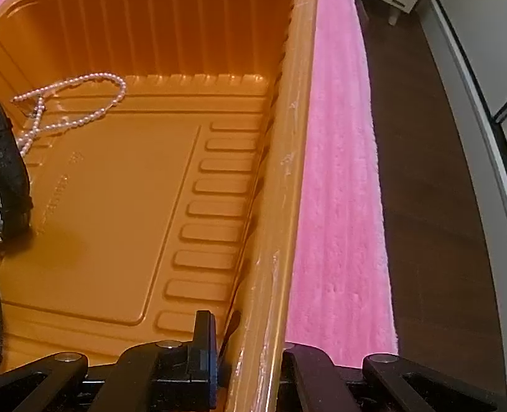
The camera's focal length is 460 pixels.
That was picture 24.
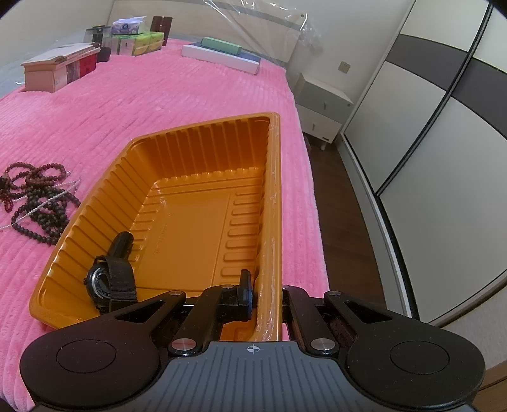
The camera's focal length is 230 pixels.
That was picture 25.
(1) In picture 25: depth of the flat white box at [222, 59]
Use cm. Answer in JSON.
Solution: {"result_cm": 83}
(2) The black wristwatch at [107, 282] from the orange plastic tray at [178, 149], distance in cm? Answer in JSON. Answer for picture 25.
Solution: {"result_cm": 19}
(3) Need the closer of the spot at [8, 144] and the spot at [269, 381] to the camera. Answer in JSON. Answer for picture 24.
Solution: {"result": "spot at [269, 381]"}
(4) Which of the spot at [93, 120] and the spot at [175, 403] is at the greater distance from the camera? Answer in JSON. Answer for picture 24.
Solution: {"result": "spot at [93, 120]"}
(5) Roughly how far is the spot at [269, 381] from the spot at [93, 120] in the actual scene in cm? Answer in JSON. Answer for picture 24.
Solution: {"result_cm": 21}
